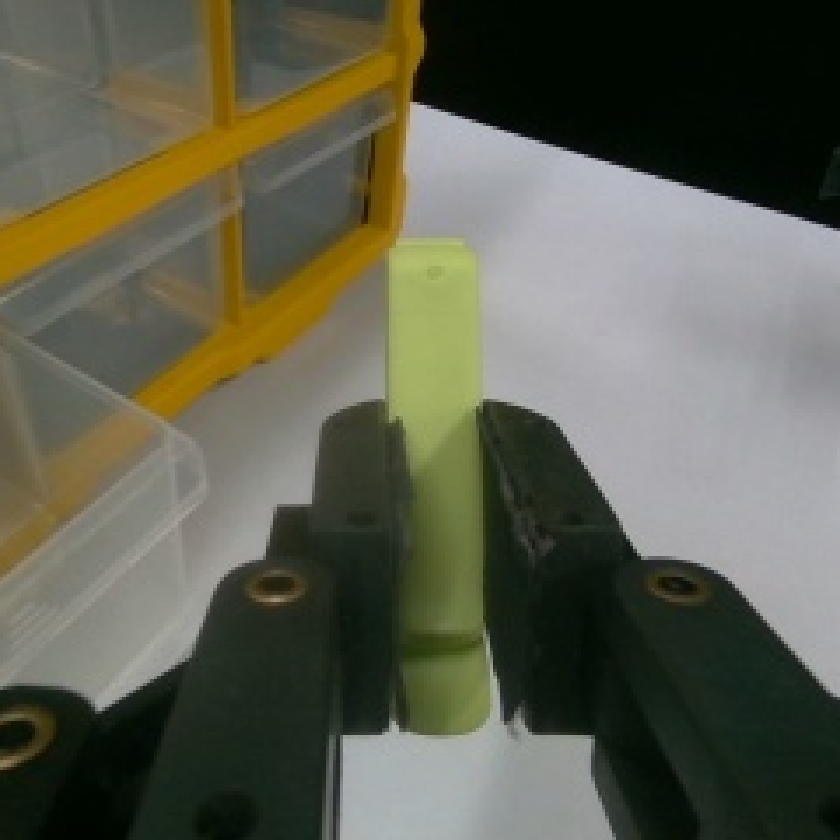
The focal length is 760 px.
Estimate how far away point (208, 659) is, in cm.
6.1
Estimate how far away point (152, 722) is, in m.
0.066
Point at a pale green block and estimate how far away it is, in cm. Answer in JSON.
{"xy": [435, 365], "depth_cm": 9.0}
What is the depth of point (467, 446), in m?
0.089
